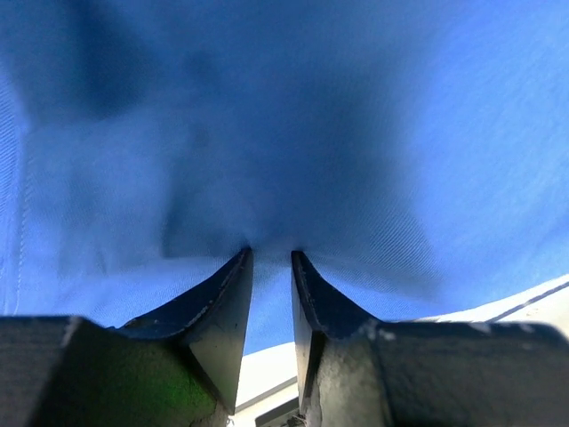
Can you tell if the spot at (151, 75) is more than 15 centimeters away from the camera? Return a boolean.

false

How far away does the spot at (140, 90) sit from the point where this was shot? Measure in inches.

4.0 inches

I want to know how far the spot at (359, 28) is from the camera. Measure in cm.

9.8 centimeters

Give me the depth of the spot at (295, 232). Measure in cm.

14.5 centimeters

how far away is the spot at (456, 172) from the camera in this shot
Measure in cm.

13.4 centimeters

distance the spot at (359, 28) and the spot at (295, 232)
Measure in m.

0.078 meters

